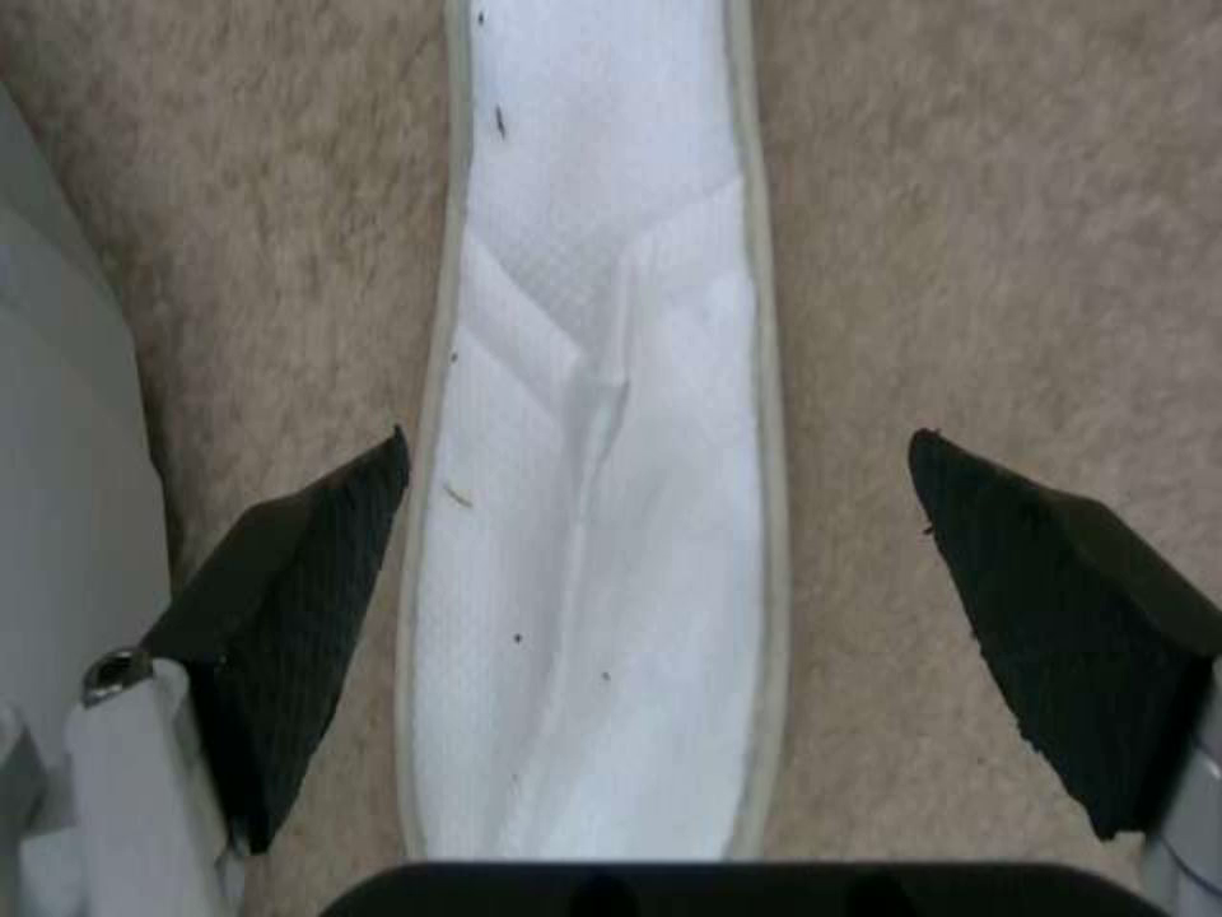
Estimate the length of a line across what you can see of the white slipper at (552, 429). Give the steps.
True size ≈ 11.3 cm
Edge pixels: (419, 429), (782, 429)
Size in pixels = 782 - 419 = 363 px
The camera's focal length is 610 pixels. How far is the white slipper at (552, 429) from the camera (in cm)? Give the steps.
Distance = focal length × true size / size in pixels = 610 × 11.3 / 363 = 19.0 cm
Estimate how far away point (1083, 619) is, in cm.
8.2
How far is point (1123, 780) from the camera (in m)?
0.077
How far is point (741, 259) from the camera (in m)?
0.168
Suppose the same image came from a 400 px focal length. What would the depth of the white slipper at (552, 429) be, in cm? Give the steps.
Distance = focal length × true size / size in pixels = 400 × 11.3 / 363 = 12.5 cm
